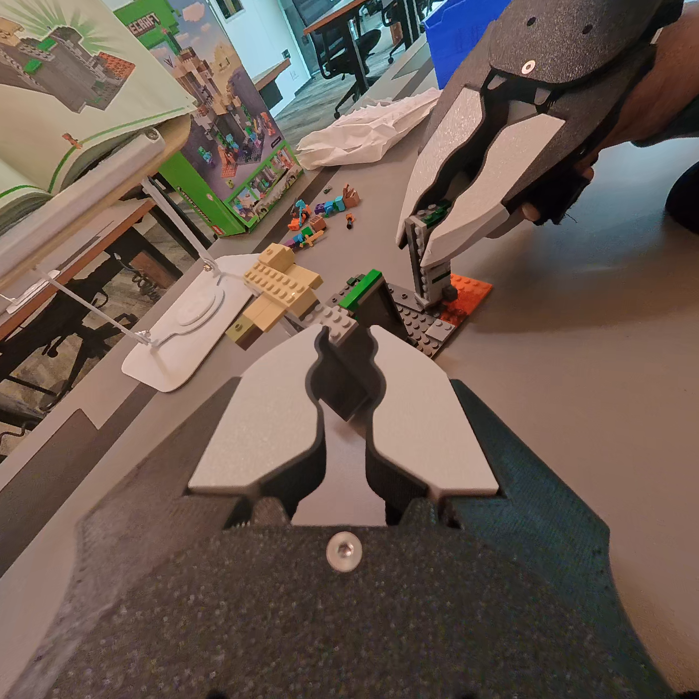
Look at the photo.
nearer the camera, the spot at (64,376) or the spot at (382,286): the spot at (382,286)
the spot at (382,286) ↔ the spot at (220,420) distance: 0.13 meters
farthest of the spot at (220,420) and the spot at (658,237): the spot at (658,237)
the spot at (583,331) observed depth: 0.18 meters
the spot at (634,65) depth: 0.12 meters
